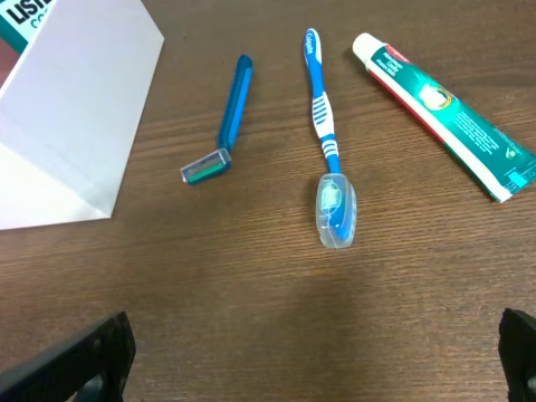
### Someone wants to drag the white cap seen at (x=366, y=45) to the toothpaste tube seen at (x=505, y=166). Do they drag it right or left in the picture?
right

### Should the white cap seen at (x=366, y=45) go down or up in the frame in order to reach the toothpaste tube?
down

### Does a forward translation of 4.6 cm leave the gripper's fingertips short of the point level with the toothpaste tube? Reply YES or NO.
YES

